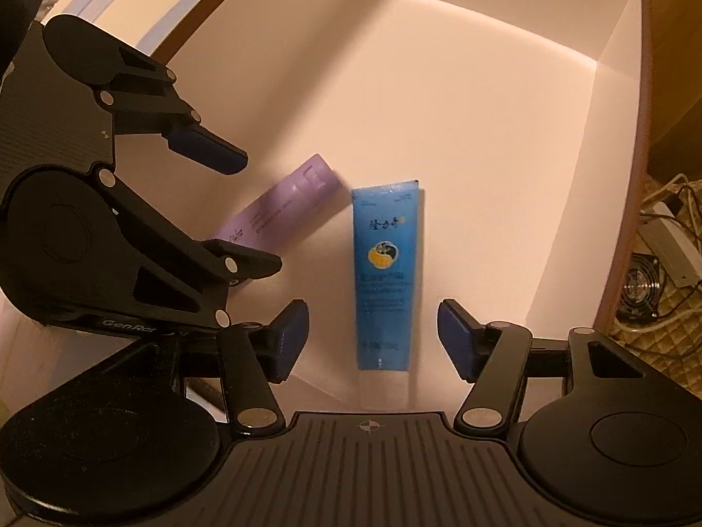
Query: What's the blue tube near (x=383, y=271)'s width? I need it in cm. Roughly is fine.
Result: Side to side, the width of the blue tube near (x=383, y=271) is about 4 cm.
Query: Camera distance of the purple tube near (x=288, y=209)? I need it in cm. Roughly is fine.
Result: The purple tube near (x=288, y=209) has a depth from the camera of 23 cm.
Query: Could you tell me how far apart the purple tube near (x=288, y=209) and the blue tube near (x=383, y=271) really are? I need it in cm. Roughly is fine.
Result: Straight-line distance, the purple tube near (x=288, y=209) to the blue tube near (x=383, y=271): 7 cm.
